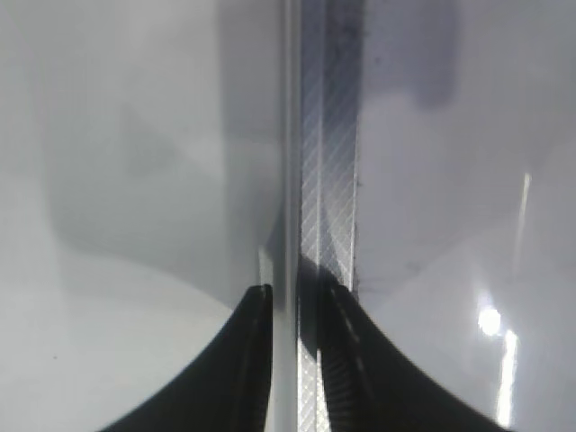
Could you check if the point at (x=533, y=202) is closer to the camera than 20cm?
yep
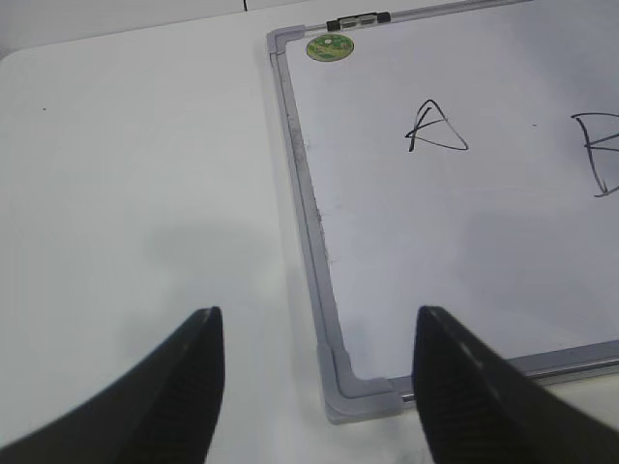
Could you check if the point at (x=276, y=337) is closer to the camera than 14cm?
nope
